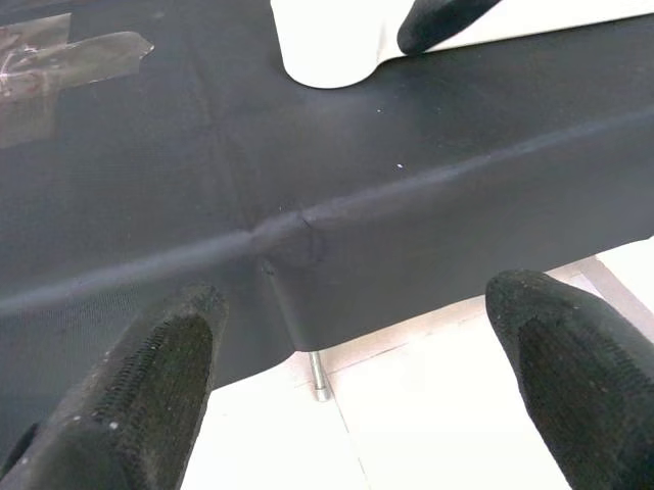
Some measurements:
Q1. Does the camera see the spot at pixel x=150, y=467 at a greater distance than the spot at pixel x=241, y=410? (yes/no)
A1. no

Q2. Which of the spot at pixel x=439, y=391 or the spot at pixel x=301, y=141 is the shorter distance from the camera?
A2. spot at pixel x=301, y=141

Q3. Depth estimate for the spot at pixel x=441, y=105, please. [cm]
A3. 22.1

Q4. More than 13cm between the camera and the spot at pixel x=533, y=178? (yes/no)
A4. yes

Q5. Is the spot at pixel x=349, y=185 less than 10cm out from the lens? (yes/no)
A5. no

